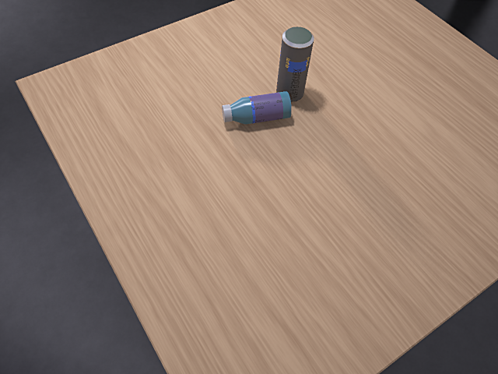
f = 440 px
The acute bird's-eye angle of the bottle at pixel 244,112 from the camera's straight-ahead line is 75°.
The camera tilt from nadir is 33°.
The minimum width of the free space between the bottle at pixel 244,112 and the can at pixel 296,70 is 0.006 meters.
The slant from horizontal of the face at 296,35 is 0°.
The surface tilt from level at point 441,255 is 0°.
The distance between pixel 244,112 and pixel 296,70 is 0.116 meters.
